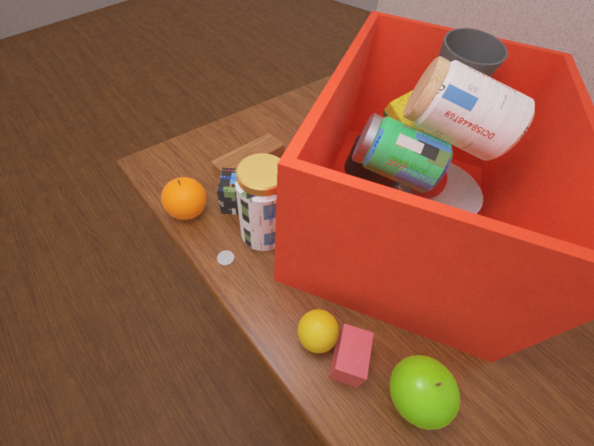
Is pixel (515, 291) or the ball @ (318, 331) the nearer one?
Looks like pixel (515, 291).
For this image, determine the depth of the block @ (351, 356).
Looks like 337 mm.
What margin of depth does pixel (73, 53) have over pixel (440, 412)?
1867 mm, approximately.
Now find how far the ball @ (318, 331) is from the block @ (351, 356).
roughly 45 mm
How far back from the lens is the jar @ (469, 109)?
345 mm from the camera.
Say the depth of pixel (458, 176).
Roughly 562 mm from the viewpoint.
